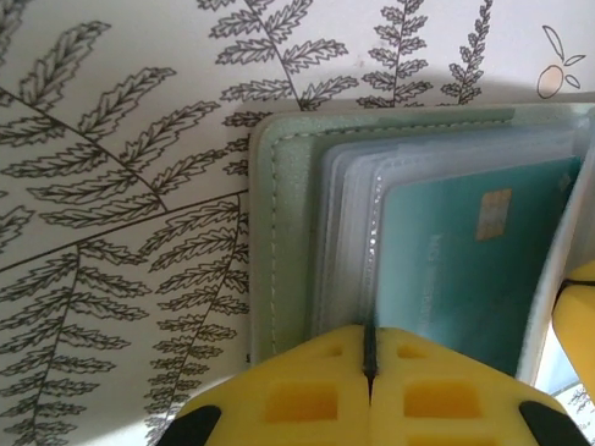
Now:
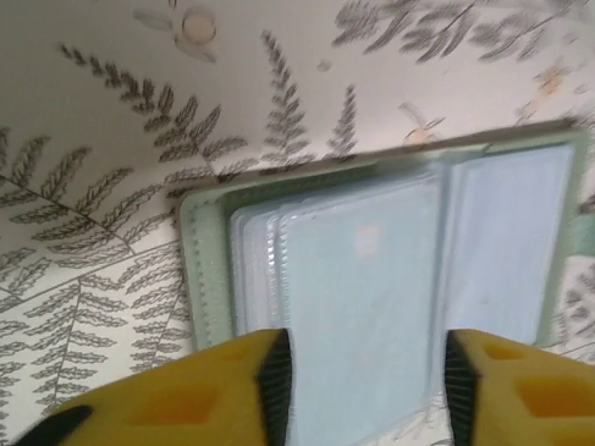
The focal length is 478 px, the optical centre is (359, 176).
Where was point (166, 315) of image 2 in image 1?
[205, 306]
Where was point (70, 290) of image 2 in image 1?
[63, 261]
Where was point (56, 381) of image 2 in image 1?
[36, 400]
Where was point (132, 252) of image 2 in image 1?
[164, 207]
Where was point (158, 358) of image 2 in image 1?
[188, 366]
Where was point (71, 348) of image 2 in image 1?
[61, 351]
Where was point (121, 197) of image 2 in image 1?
[153, 116]
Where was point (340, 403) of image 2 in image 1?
hidden
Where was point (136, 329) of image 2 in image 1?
[160, 324]
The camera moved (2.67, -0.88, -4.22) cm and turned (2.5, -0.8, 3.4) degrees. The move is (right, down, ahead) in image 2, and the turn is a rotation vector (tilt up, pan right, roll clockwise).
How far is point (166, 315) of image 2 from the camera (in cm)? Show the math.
Match in image 1: (205, 306)
Lens distortion: small
Without the rotation = (205, 306) rotated by (-2.5, 0.8, -3.4) degrees = (219, 337)
Disparity in x = 219 - 166 = 53 px
Pixels from centre = 219 - 359 = -140 px
Depth = (focal length * move right - pixels from centre * move ahead) / disparity = (478 * 2.67 - (-140) * (-4.22)) / 53 = (1276.26 - 590.8) / 53 = 685.46 / 53 = 12.9 cm
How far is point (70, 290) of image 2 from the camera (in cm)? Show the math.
Match in image 1: (63, 261)
Lens distortion: small
Without the rotation = (63, 261) rotated by (-2.5, 0.8, -3.4) degrees = (76, 299)
Disparity in y = 299 - 290 = 9 px, too small to triangulate
Depth by eye: about 11.1 cm
